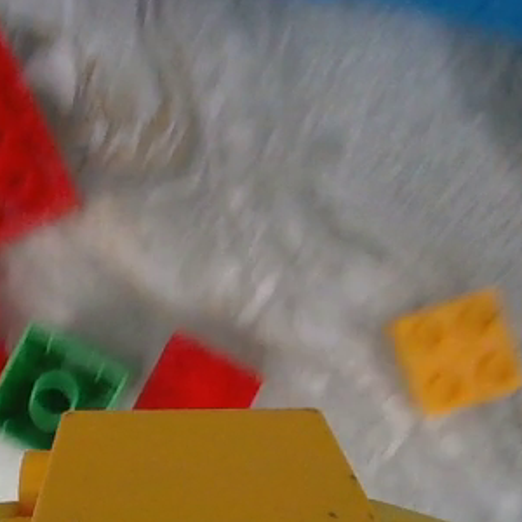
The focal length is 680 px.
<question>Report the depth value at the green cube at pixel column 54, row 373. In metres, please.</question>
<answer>It's roughly 0.192 metres from the lens.</answer>
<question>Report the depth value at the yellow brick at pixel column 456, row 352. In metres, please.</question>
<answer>It's roughly 0.205 metres from the lens.</answer>
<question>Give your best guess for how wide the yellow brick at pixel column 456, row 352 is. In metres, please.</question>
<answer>I'd estimate 0.034 metres.</answer>
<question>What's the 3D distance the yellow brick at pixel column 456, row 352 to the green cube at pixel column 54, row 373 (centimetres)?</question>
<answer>My estimate is 12.0 centimetres.</answer>
